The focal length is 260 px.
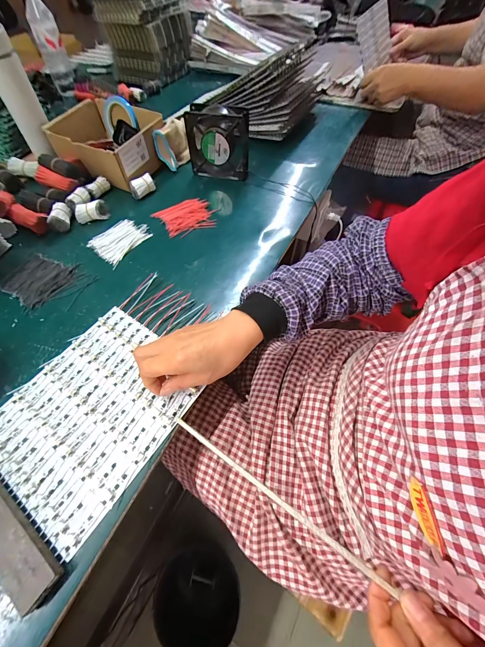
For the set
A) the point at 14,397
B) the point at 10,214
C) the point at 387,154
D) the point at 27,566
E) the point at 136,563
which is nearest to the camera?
the point at 27,566

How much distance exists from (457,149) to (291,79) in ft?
1.666

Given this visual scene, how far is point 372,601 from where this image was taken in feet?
0.761

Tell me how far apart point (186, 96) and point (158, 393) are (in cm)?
105.7

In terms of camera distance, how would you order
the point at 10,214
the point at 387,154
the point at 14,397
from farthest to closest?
1. the point at 387,154
2. the point at 10,214
3. the point at 14,397

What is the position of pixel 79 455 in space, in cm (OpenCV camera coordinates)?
(-18.7, 15.0, 28.2)

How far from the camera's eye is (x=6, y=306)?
394mm

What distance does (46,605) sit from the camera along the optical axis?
22.2 cm

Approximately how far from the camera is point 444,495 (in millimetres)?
172

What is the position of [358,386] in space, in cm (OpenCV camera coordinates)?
(13.9, 7.8, 33.5)

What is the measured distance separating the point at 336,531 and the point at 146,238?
52.2cm

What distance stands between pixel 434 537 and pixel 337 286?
0.233 m

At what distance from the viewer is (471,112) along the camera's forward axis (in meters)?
0.706

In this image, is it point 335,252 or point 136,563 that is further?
point 136,563

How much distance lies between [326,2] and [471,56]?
74.4 cm

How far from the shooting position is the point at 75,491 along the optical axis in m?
0.265

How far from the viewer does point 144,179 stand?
53.5cm

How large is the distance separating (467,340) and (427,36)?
1.094 metres

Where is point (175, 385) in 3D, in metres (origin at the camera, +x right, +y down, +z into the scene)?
(-0.078, 0.070, 0.291)

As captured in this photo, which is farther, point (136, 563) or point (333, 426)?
point (136, 563)

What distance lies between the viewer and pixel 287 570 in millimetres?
321

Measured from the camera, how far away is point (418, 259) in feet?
0.922

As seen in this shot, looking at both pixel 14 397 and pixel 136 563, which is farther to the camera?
pixel 136 563
